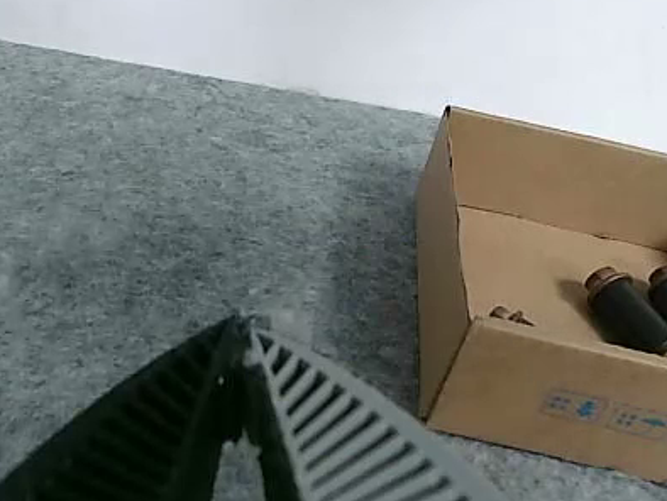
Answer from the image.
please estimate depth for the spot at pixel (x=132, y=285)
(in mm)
288 millimetres or so.

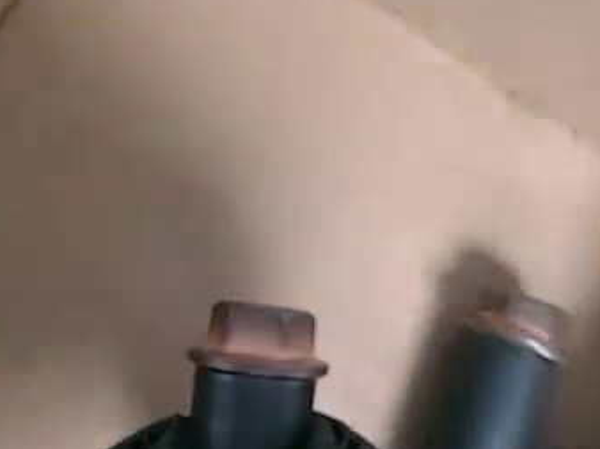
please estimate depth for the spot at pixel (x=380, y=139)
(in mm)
170 millimetres or so.

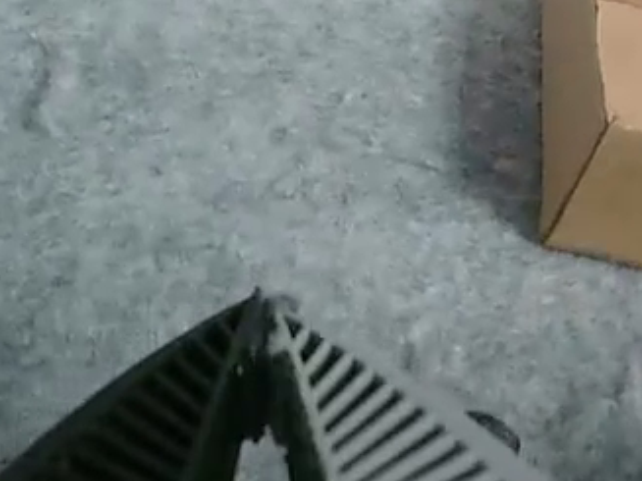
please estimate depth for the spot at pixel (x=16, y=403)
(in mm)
212 millimetres or so.

